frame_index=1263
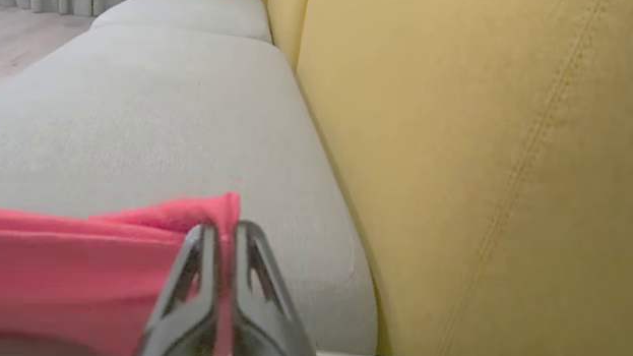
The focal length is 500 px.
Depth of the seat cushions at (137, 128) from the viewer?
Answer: 614 millimetres
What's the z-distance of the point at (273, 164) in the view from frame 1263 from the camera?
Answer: 616 millimetres
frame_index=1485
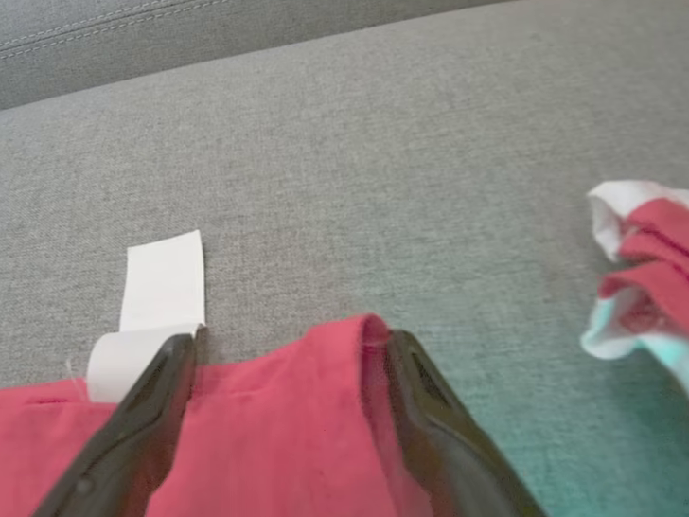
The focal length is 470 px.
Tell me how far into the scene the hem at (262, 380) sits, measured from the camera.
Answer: 114 millimetres
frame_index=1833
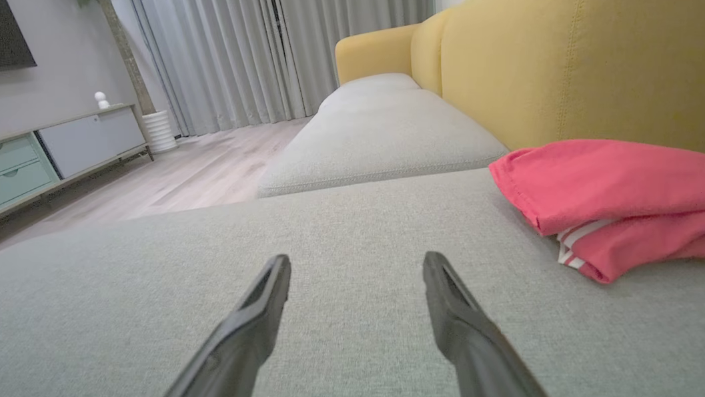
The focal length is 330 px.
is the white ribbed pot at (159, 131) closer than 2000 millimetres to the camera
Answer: No
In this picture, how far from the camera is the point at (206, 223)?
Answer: 430 millimetres
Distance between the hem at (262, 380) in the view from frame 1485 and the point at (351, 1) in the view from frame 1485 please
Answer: 284 millimetres
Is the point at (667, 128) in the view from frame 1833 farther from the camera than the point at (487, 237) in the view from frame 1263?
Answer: Yes
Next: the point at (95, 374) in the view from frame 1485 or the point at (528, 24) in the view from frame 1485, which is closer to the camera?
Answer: The point at (95, 374) in the view from frame 1485
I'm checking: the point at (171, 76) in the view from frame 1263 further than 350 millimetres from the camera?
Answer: Yes
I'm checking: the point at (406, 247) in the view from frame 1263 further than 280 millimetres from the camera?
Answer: Yes
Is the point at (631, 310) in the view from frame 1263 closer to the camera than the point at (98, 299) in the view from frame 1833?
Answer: No
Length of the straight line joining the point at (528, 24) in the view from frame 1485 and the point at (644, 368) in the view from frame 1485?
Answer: 158 millimetres
